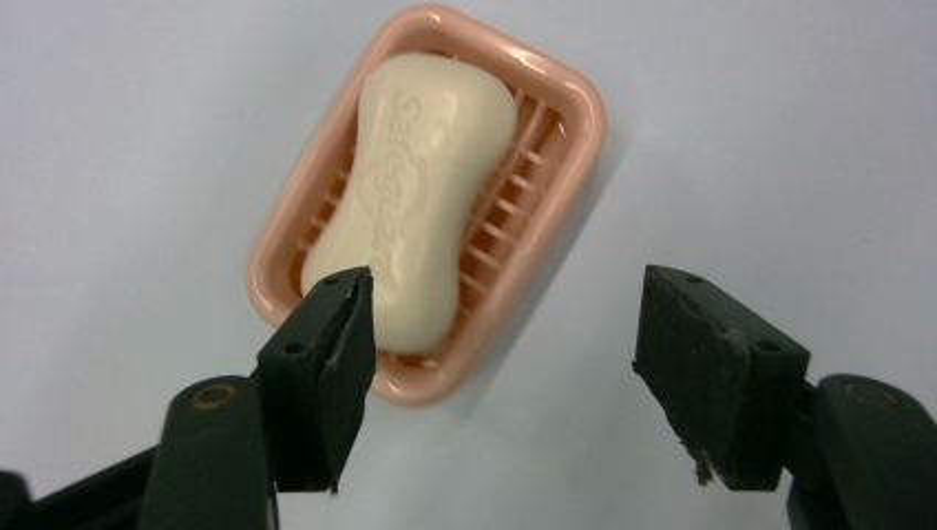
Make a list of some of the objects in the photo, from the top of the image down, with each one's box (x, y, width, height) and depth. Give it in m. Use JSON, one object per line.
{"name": "pink plastic soap dish", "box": [248, 7, 358, 397], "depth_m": 0.168}
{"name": "cream soap bar", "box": [301, 53, 216, 300], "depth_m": 0.144}

